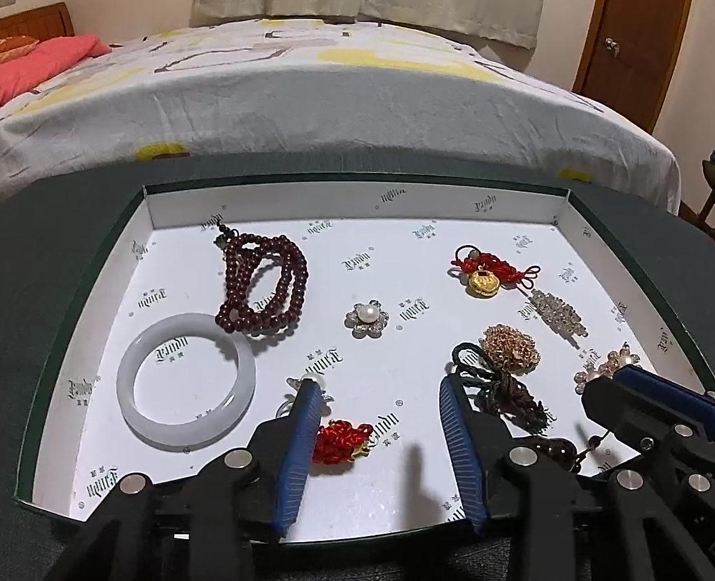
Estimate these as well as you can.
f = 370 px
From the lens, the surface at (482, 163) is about 413 mm away.
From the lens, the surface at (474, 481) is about 71 mm away.
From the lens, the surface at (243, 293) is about 179 mm away.
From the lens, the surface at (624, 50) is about 1349 mm away.
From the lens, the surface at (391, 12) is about 1319 mm away.
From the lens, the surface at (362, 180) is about 239 mm away.
